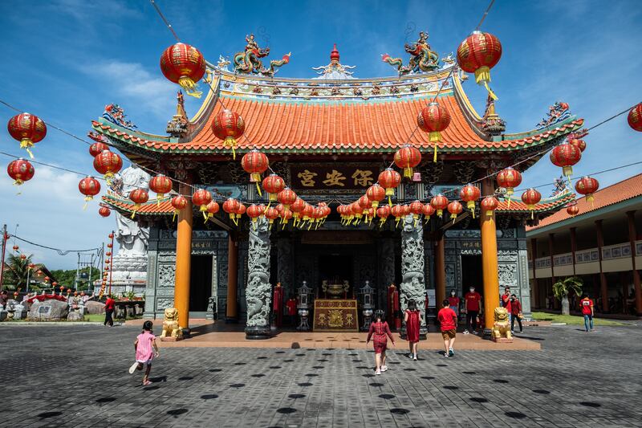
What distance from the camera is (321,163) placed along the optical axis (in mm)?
12578

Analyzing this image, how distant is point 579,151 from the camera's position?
899 cm

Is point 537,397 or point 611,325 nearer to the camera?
point 537,397

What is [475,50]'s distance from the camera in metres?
5.94

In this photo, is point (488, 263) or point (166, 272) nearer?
point (488, 263)

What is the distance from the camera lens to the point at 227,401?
19.1 feet

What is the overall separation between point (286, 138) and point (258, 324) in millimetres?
5810

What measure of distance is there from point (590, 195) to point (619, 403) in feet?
21.3

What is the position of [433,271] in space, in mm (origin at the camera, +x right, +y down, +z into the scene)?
(4958, 2505, 18031)

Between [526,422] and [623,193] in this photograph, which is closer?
[526,422]

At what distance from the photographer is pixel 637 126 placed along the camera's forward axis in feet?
21.2

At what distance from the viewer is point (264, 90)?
16266 mm

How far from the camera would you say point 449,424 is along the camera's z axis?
4.83m

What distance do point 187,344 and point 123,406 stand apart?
605 centimetres

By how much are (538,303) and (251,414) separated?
38571 millimetres

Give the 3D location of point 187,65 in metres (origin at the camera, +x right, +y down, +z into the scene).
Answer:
(-2.01, -2.23, 6.16)

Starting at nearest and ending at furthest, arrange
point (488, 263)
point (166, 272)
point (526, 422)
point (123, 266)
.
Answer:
point (526, 422), point (488, 263), point (166, 272), point (123, 266)

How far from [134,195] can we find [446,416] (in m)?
9.30

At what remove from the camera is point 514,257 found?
18.7 m

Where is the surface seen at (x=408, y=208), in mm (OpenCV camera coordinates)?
(2525, -163, 11891)

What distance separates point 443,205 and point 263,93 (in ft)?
28.2

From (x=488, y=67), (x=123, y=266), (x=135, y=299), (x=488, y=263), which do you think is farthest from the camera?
(x=123, y=266)

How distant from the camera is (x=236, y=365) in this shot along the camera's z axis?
8.66 meters
